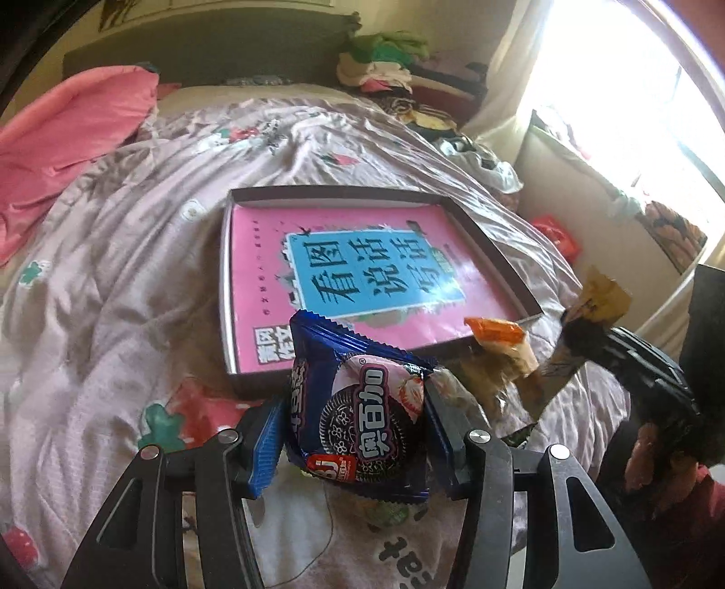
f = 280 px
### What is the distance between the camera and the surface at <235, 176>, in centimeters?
34.0cm.

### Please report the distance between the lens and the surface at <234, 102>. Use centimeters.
It's about 63.1cm away.

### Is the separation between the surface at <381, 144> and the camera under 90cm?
Yes

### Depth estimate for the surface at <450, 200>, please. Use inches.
Close to 14.6in.

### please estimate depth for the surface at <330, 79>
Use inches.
56.6in or so.

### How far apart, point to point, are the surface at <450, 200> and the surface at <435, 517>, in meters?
About 0.385m apart.

